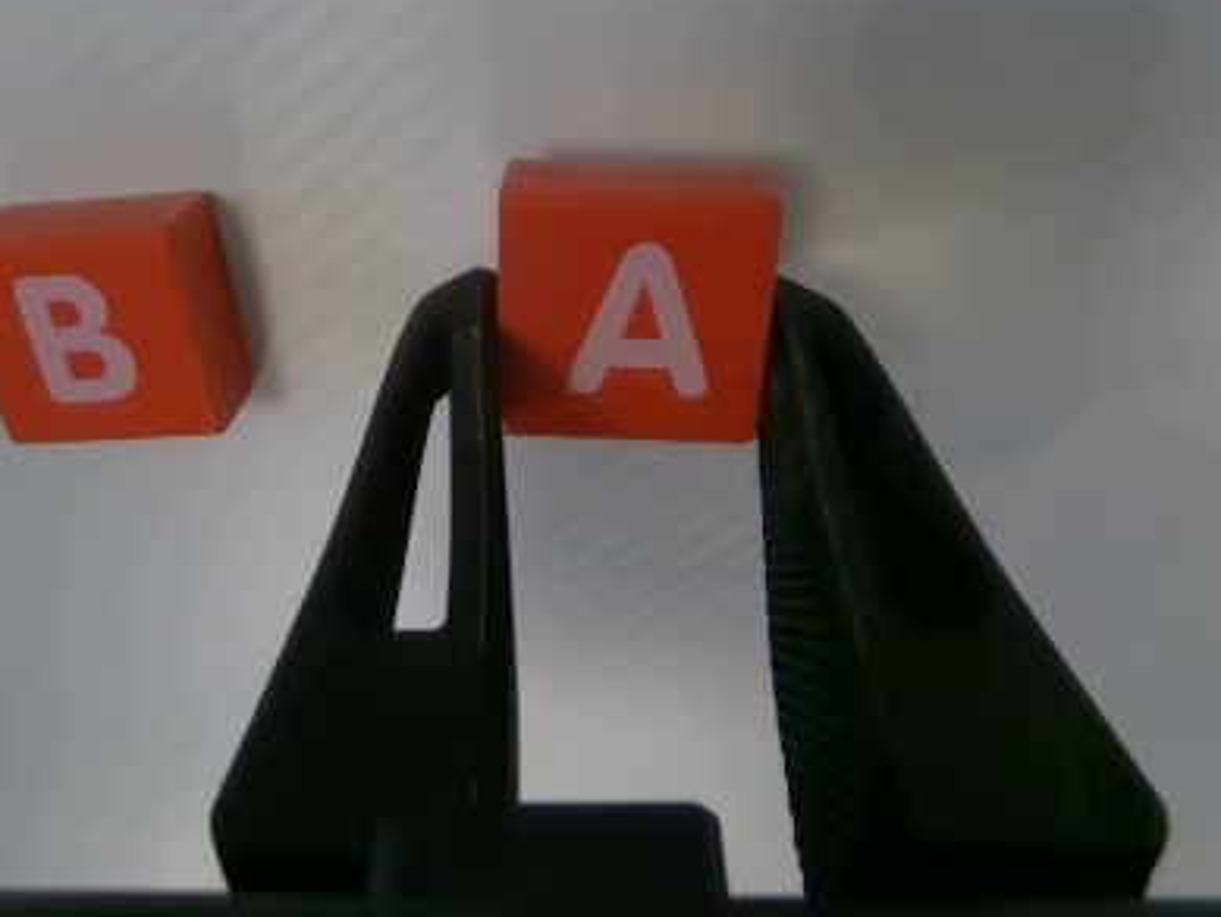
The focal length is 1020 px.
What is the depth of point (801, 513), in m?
0.091
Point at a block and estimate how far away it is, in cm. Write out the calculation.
Location: (89, 277)
Endpoints: (88, 202), (107, 437)
Size in pixels = sqrt((107 - 88)**2 + (437 - 202)**2) = 236 px
Real size ~ 3.1 cm
Depth = focal length * real size / size in pixels = 1020 * 3.1 / 236 = 13.4 cm
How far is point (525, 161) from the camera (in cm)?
12.0
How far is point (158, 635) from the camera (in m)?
0.168
